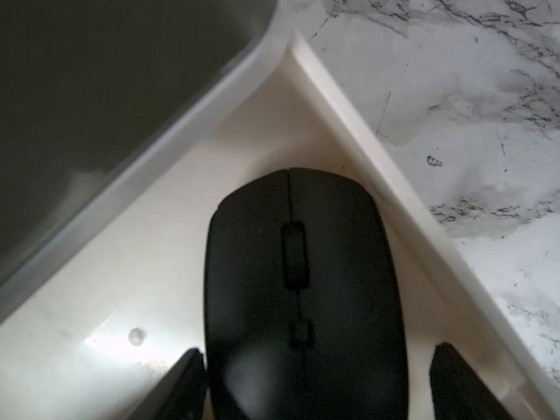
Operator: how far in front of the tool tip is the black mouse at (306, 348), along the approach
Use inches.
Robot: 0.2 in
